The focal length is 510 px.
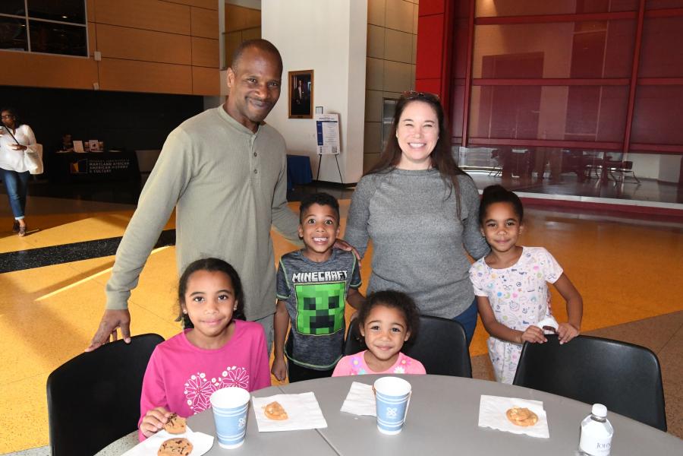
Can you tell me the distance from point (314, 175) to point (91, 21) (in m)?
6.55

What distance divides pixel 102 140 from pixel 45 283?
10338 millimetres

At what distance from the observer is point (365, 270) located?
5344 mm

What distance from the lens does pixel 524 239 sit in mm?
6844

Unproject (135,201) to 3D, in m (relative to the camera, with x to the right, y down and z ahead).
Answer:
(-3.91, -0.51, 9.75)

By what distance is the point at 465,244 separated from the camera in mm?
2295

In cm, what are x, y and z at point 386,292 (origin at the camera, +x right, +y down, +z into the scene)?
(17, 24, 192)

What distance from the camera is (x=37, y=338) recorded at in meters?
3.65

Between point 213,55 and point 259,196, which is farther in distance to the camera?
point 213,55

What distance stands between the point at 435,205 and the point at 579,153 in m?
8.13

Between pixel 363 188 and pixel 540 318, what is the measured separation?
3.25 ft

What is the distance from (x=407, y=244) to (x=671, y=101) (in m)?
8.49

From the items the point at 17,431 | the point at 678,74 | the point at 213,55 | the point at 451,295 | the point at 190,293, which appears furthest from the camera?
the point at 213,55

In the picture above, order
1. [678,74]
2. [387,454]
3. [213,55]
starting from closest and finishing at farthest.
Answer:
[387,454] < [678,74] < [213,55]

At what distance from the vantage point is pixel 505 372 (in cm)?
238

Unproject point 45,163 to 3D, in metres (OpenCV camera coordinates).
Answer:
(-7.03, -1.52, 12.23)

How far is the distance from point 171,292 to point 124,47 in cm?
1064

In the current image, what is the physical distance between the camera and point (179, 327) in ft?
12.6

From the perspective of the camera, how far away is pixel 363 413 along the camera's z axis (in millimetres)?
1361

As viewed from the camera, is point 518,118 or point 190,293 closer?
point 190,293

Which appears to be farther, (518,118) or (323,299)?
(518,118)

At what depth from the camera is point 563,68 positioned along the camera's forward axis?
9.07m

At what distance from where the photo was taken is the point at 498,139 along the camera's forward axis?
31.3 feet
